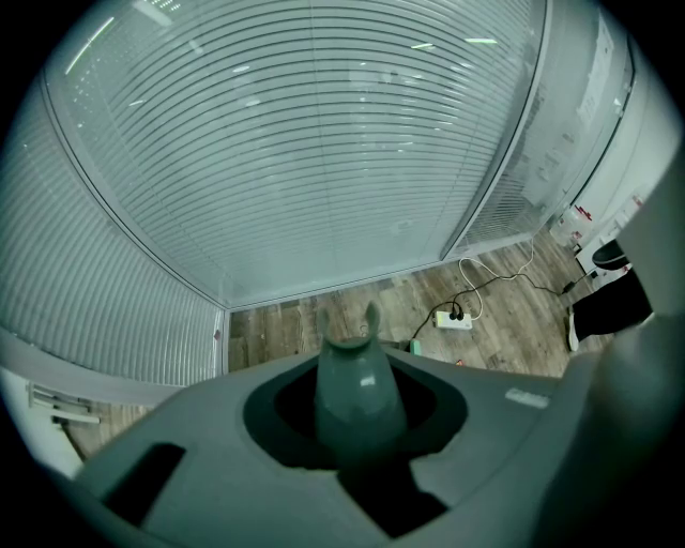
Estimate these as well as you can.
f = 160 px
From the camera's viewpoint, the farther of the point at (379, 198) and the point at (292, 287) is the point at (292, 287).
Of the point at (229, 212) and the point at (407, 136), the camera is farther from the point at (229, 212).
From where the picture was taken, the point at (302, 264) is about 68.5 cm away.
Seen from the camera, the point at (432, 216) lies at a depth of 62.3 cm.
